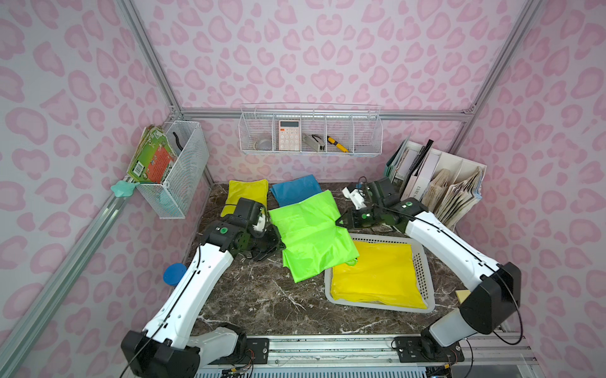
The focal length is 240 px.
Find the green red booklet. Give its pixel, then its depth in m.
(155, 155), 0.748 m
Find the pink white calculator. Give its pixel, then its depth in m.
(289, 129), 0.966 m
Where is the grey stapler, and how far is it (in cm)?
(317, 144), 90.8 cm
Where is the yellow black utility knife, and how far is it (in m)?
(331, 140), 1.011 m
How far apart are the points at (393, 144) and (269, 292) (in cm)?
84.3
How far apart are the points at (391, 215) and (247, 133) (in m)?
0.734
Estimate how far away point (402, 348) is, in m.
0.747
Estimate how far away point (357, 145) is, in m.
1.030
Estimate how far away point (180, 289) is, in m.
0.432
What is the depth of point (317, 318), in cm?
81.7
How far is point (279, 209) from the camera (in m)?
0.788
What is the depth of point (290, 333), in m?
0.789
